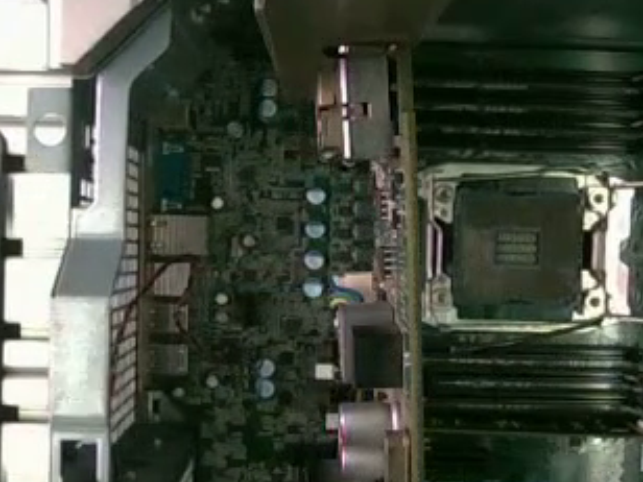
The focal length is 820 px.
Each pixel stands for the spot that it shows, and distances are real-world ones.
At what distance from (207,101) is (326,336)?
0.118 meters

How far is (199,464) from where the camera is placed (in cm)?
36.9

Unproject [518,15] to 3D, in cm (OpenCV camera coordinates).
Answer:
(7.8, -8.9, 32.8)

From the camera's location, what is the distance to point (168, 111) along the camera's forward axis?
337 mm

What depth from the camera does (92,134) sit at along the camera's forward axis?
9.35 inches

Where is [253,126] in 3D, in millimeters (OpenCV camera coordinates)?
(-30, -51, 371)

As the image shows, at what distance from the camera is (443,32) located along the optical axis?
1.188ft

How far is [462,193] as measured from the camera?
36.9 centimetres

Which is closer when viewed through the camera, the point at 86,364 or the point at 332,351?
the point at 86,364

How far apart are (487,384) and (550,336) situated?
1.40 inches

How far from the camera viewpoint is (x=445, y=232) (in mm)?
369

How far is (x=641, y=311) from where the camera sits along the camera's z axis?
369 millimetres

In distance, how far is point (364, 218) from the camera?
36.7cm

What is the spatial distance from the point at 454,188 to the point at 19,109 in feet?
0.675

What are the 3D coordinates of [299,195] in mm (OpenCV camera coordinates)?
(-10, -20, 370)

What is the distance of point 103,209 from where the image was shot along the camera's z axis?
9.28 inches

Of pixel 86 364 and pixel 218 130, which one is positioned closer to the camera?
pixel 86 364

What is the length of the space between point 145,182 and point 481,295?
0.155m

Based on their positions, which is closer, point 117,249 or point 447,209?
point 117,249

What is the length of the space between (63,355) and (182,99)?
0.494 feet
